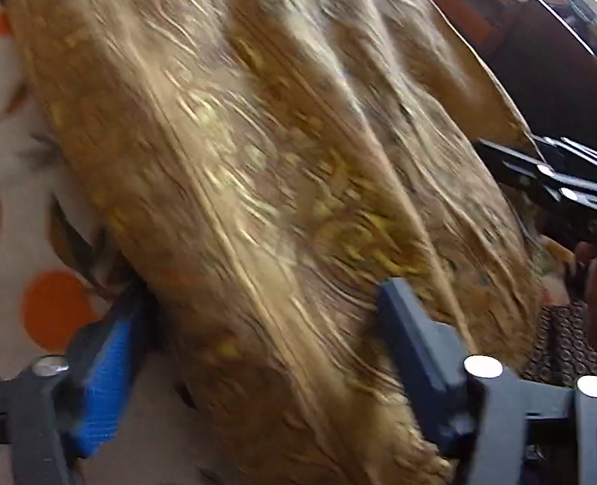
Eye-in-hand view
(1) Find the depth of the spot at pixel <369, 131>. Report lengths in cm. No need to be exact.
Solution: I'd estimate 15 cm.
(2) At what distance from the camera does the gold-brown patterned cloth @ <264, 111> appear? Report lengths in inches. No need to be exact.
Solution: Approximately 6 in.
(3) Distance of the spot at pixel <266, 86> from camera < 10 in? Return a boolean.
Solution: true
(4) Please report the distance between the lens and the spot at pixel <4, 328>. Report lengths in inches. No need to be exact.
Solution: Maybe 4 in.
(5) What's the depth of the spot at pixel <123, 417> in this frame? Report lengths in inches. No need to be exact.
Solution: Roughly 4 in from the viewpoint.
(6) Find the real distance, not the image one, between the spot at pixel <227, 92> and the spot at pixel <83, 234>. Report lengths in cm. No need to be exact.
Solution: Straight line: 7 cm.
